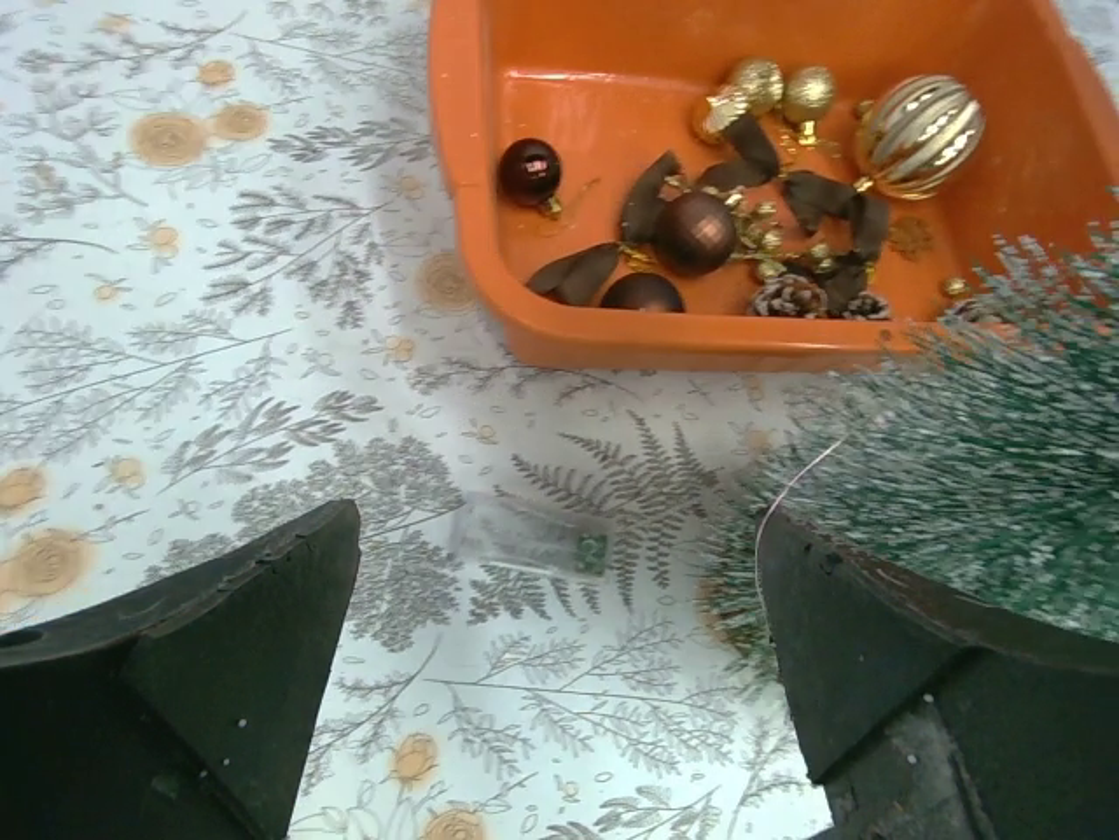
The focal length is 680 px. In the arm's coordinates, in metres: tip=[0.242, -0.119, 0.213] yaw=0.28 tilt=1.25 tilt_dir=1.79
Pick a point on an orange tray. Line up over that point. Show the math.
Orange tray: at (591, 77)
Going straight down, the gripper lands at: (473, 616)
Gap right in the image: about 0.057 m
Gap up in the image: about 0.351 m
Image right, in the arm's axes = (cos(yaw), sin(yaw)) = (cos(0.28), sin(0.28)) = (0.961, 0.276)
Image up, in the arm's axes = (-sin(yaw), cos(yaw)) = (-0.276, 0.961)
Move = gap right * image right + gap up * image up = 0.057 * (0.961, 0.276) + 0.351 * (-0.276, 0.961) = (-0.042, 0.353) m
Target = tip + move = (0.242, -0.119) + (-0.042, 0.353) = (0.200, 0.234) m
Distance to move = sqrt((-0.042)^2 + 0.353^2) = 0.355 m
Lined up before moving (within 0.02 m)? 0.355 >= 0.02, so no
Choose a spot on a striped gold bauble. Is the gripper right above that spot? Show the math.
Striped gold bauble: at (927, 123)
Going straight down, the gripper lands at: (473, 616)
Gap right in the image: about 0.257 m
Gap up in the image: about 0.296 m
Image right, in the arm's axes = (cos(yaw), sin(yaw)) = (cos(0.28), sin(0.28)) = (0.961, 0.276)
Image up, in the arm's axes = (-sin(yaw), cos(yaw)) = (-0.276, 0.961)
Move = gap right * image right + gap up * image up = 0.257 * (0.961, 0.276) + 0.296 * (-0.276, 0.961) = (0.165, 0.355) m
Target = tip + move = (0.242, -0.119) + (0.165, 0.355) = (0.407, 0.236) m
Distance to move = sqrt(0.165^2 + 0.355^2) = 0.391 m
Lined up (within 0.02 m)? 0.391 >= 0.02, so no
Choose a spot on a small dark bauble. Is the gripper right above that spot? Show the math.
Small dark bauble: at (696, 237)
Going straight down, the gripper lands at: (473, 616)
Gap right in the image: about 0.109 m
Gap up in the image: about 0.205 m
Image right, in the arm's axes = (cos(yaw), sin(yaw)) = (cos(0.28), sin(0.28)) = (0.961, 0.276)
Image up, in the arm's axes = (-sin(yaw), cos(yaw)) = (-0.276, 0.961)
Move = gap right * image right + gap up * image up = 0.109 * (0.961, 0.276) + 0.205 * (-0.276, 0.961) = (0.048, 0.227) m
Target = tip + move = (0.242, -0.119) + (0.048, 0.227) = (0.290, 0.108) m
Distance to move = sqrt(0.048^2 + 0.227^2) = 0.232 m
Lined up (within 0.02 m)? 0.232 >= 0.02, so no
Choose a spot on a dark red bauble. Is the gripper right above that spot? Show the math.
Dark red bauble: at (530, 170)
Going straight down, the gripper lands at: (473, 616)
Gap right in the image: about 0.014 m
Gap up in the image: about 0.241 m
Image right, in the arm's axes = (cos(yaw), sin(yaw)) = (cos(0.28), sin(0.28)) = (0.961, 0.276)
Image up, in the arm's axes = (-sin(yaw), cos(yaw)) = (-0.276, 0.961)
Move = gap right * image right + gap up * image up = 0.014 * (0.961, 0.276) + 0.241 * (-0.276, 0.961) = (-0.053, 0.235) m
Target = tip + move = (0.242, -0.119) + (-0.053, 0.235) = (0.189, 0.116) m
Distance to move = sqrt((-0.053)^2 + 0.235^2) = 0.241 m
Lined up (within 0.02 m)? 0.241 >= 0.02, so no
